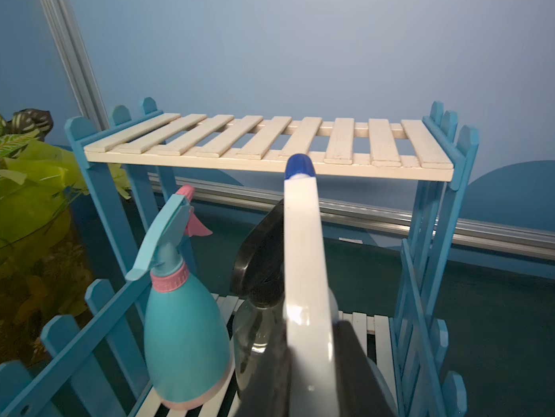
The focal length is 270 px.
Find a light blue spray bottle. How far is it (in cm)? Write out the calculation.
Position in the image: (187, 348)
Opposite edges: (159, 211), (195, 407)
Apparent size = √((195 - 159)² + (407 - 211)²) = 199 px
Real size ≈ 20.6 cm
Depth = focal length · real size / apparent size = 270 · 20.6 / 199 = 27.9 cm
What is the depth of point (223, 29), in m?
0.463
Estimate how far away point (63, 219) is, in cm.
35.5
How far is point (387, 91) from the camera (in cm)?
42.9
